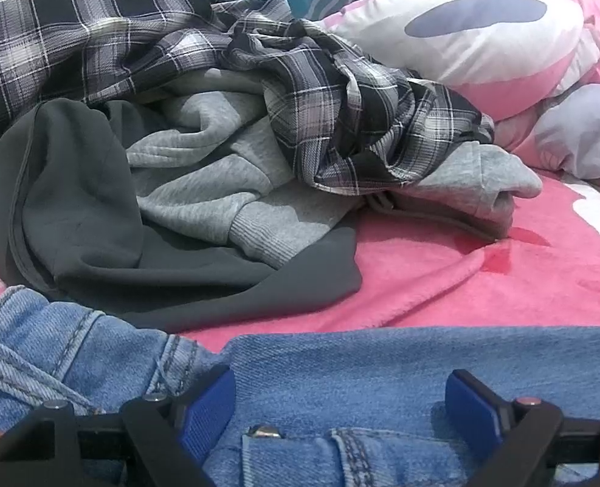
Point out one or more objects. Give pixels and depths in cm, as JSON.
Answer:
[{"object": "pink flowered bedspread", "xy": [519, 275], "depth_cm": 28.0}, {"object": "dark grey garment", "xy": [63, 221], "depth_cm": 20.7}, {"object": "bunched pink quilt", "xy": [519, 27], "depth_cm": 45.2}, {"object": "light grey sweatshirt", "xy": [215, 184], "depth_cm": 26.3}, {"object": "black-and-white plaid shirt", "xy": [2, 39], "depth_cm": 21.0}]

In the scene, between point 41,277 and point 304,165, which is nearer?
point 41,277

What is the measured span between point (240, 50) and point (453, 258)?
0.198 metres

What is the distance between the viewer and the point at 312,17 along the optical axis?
0.508m

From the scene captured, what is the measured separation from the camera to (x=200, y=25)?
0.323 meters

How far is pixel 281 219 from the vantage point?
0.872 ft

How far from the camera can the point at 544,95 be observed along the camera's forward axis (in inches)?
19.00

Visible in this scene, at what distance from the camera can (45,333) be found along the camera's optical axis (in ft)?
0.377

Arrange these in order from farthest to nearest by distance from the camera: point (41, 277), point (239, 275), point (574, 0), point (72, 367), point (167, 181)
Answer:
point (574, 0), point (167, 181), point (239, 275), point (41, 277), point (72, 367)

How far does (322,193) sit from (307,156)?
0.036m

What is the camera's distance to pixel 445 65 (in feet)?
1.429

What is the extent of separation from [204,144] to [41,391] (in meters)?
0.183

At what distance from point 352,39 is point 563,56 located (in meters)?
0.295

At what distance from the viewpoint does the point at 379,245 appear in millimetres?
295

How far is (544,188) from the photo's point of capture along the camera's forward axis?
47.3 cm

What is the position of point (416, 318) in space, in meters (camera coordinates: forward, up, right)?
(0.218, -0.037, 0.058)

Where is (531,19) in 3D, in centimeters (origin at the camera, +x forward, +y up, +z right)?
(46.1, 28.8, 28.2)

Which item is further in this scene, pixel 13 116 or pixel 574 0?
pixel 574 0
